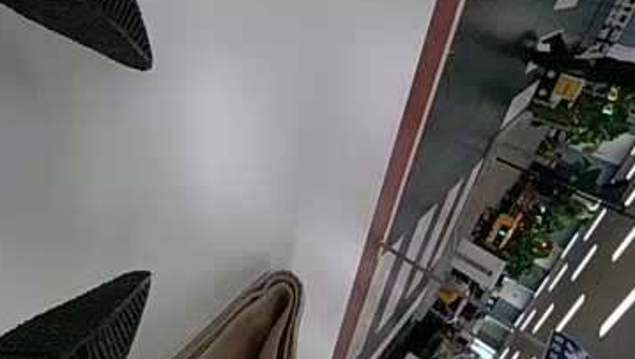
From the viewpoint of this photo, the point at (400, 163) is 318.7 centimeters away.
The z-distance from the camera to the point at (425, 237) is 525.5 centimeters.
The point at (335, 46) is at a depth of 34.7 centimeters.
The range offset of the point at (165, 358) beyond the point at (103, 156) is 14.5 centimeters.
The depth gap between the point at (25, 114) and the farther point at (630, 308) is 528.3 centimeters.
